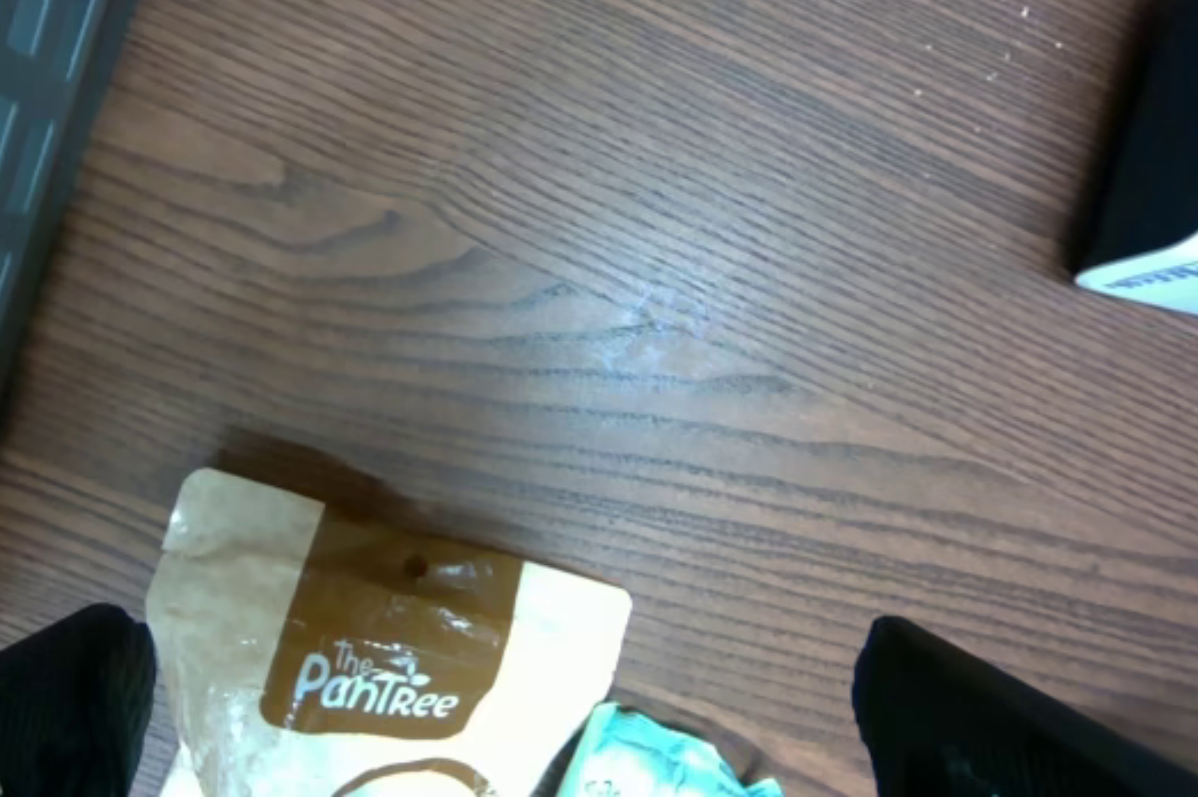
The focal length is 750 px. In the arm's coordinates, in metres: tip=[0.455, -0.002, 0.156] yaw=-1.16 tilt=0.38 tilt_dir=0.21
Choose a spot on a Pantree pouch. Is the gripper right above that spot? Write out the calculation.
Pantree pouch: pixel (388, 658)
Spot straight below the gripper: (456, 447)
Error right in the picture ≈ -0.021 m
Error up in the picture ≈ -0.061 m
Picture right, in the arm's axes = (cos(yaw), sin(yaw)) = (cos(-1.16), sin(-1.16)) = (0.399, -0.917)
Picture up, in the arm's axes = (-sin(yaw), cos(yaw)) = (0.917, 0.399)
Move = error right * picture right + error up * picture up = -0.021 * (0.399, -0.917) + (-0.061) * (0.917, 0.399) = (-0.064, -0.005) m
Goal = tip + move = (0.455, -0.002) + (-0.064, -0.005) = (0.391, -0.007) m
Length of the move = sqrt((-0.064)^2 + (-0.005)^2) = 0.064 m
Lined up (within 0.02 m)? 0.064 >= 0.02, so no
